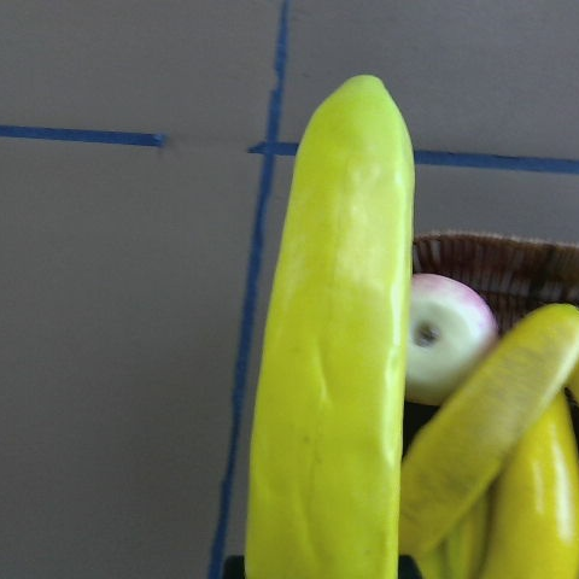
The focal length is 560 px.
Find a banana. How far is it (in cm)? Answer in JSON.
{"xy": [327, 443], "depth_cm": 12.5}
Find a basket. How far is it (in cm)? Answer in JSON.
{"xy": [516, 274], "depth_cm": 35.7}
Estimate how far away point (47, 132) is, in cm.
47.4
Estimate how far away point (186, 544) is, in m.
0.420
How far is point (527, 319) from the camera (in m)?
0.302
